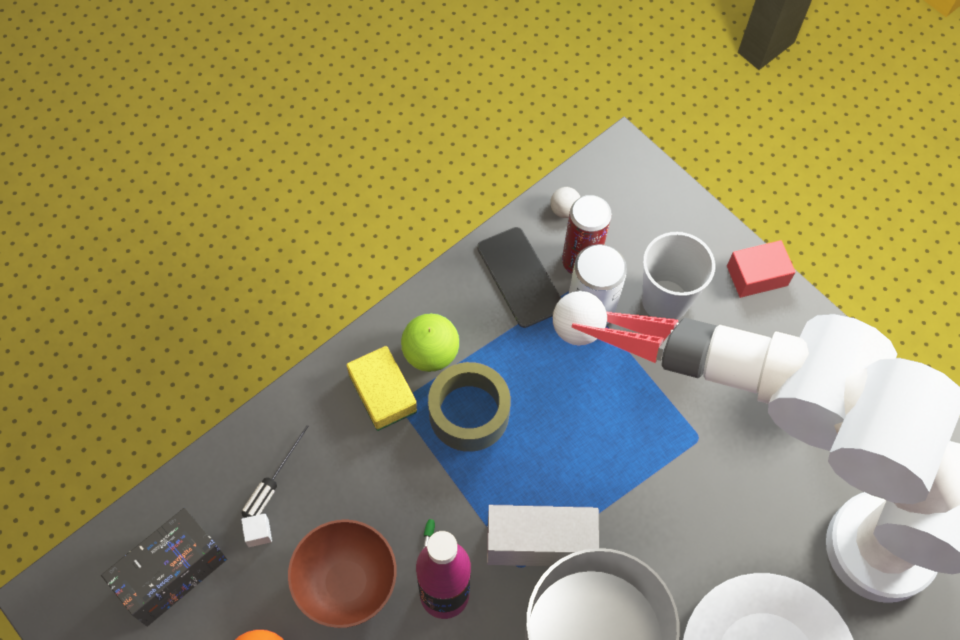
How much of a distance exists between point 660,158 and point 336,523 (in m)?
0.704

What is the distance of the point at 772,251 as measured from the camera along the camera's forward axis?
5.064ft

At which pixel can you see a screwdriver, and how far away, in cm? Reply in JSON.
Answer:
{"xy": [265, 490], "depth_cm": 141.1}

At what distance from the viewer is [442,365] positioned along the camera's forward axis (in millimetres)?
1467

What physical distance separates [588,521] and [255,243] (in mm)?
1396

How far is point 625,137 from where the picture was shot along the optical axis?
1.669m

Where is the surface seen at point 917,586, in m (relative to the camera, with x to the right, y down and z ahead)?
(0.519, 0.316, 1.359)

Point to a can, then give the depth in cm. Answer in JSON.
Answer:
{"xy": [585, 227], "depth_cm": 145.0}

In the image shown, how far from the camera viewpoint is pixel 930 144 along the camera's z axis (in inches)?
105.19

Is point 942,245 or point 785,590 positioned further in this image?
point 942,245

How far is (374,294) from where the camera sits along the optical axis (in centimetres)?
247.9

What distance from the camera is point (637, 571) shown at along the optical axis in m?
1.334

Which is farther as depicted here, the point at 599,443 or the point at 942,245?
the point at 942,245

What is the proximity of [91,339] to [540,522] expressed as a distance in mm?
1412

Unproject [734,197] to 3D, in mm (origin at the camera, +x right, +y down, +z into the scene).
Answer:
(578, -278, 2601)

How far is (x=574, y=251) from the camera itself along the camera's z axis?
1.509m

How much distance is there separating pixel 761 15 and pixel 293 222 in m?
1.165

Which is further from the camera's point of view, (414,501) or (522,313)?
(522,313)

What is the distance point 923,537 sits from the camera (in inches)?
46.97
